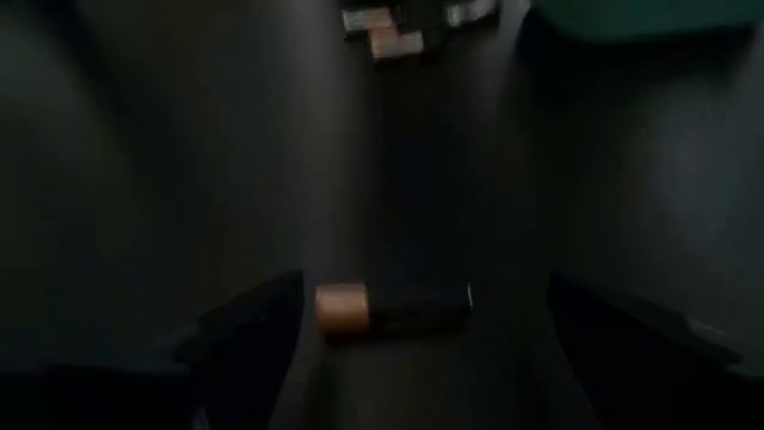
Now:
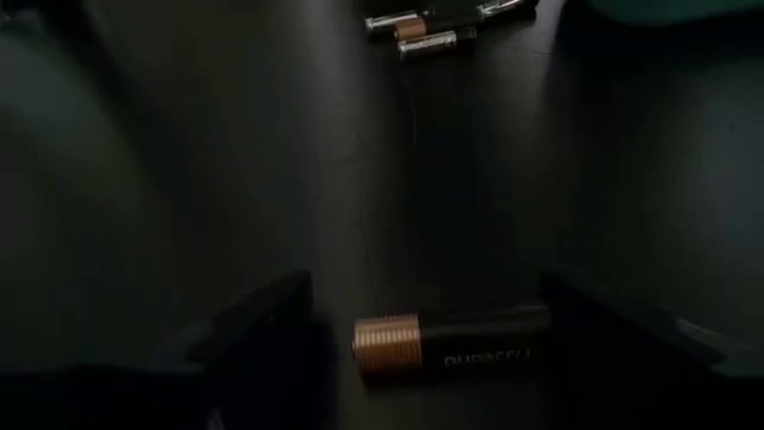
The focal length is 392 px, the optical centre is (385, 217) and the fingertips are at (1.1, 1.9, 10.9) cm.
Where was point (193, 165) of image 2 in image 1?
[185, 164]
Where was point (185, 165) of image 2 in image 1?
[177, 164]
